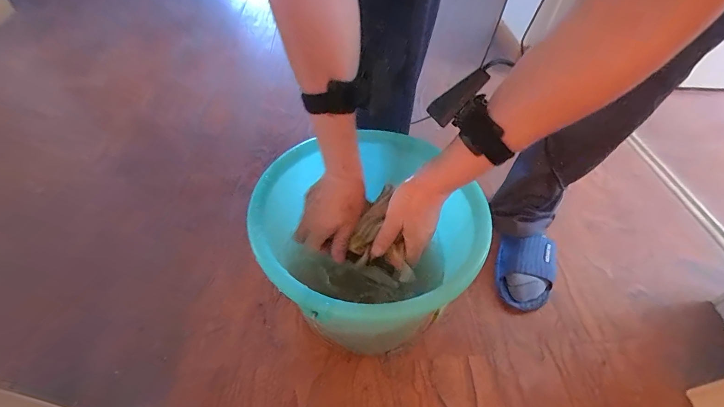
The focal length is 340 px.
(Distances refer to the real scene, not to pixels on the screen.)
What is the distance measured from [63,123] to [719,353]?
1469 mm

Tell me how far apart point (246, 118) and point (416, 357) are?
2.581ft

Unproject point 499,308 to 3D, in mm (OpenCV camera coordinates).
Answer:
(246, 188, 600)

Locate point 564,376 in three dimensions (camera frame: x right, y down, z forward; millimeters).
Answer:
(321, 274, 528)

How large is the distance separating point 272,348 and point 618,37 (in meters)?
0.575

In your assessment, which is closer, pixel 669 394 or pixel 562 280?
pixel 669 394

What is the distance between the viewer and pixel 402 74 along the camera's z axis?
0.595m

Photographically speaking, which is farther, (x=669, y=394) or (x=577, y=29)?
(x=669, y=394)

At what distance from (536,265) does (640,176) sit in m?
0.499

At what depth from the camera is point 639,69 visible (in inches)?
9.84

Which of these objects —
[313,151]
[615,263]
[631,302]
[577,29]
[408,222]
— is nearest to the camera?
[577,29]

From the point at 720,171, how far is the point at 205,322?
62.24 inches

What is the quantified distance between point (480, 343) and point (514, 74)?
0.431 meters

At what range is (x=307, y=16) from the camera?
0.328m

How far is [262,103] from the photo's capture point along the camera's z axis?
40.48 inches

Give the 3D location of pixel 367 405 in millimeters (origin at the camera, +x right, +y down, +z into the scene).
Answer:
(8, 292, 495)

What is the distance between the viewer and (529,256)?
0.613 m

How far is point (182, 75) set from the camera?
98.1 centimetres

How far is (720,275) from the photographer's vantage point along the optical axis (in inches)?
25.05

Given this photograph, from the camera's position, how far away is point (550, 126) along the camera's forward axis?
0.298m

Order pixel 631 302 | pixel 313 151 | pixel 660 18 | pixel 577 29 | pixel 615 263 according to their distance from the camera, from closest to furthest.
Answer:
pixel 660 18 → pixel 577 29 → pixel 313 151 → pixel 631 302 → pixel 615 263

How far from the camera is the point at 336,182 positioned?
43.6 cm

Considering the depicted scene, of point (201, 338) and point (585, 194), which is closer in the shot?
point (201, 338)
